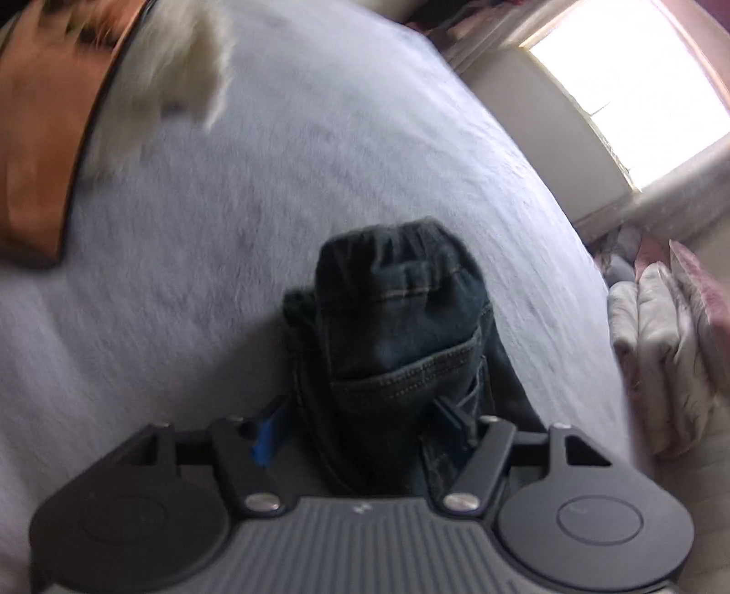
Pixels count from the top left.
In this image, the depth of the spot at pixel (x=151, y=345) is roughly 13 centimetres.
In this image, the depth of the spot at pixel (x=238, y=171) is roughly 20 centimetres.
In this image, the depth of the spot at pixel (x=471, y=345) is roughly 15 centimetres.
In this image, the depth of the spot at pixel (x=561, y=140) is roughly 186 centimetres.
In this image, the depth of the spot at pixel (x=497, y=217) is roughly 50 centimetres.
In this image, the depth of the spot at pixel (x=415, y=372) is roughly 13 centimetres.
